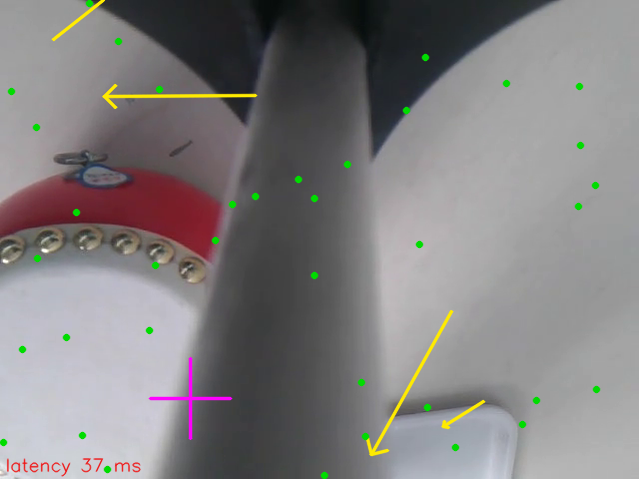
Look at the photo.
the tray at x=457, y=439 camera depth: 361 millimeters
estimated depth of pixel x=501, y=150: 279 millimeters
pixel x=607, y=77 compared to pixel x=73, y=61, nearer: pixel x=73, y=61
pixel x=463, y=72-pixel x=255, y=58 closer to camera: pixel x=255, y=58
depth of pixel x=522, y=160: 284 millimeters
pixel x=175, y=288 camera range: 171 millimeters
